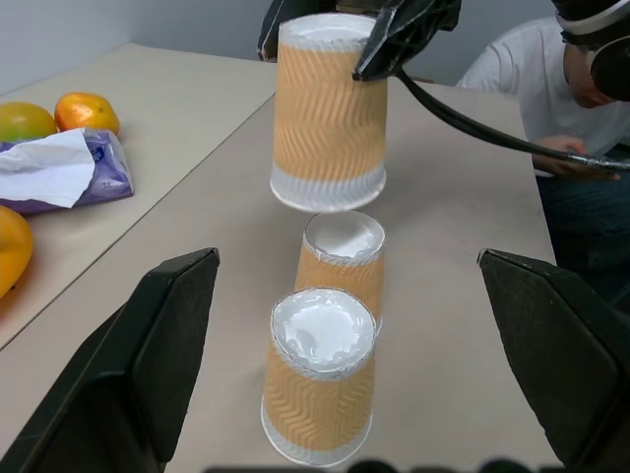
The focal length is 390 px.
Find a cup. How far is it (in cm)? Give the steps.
Location: (316, 409)
Opposite edges: (266, 372), (373, 382)
Apparent span = sqrt((373 - 266)^2 + (382 - 372)^2) = 107 px
Actual span ≈ 5.5 cm
Depth = focal length * actual span / apparent span = 390 * 5.5 / 107 = 20.0 cm
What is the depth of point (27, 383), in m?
0.248
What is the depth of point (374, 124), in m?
0.192
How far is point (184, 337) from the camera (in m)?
0.078
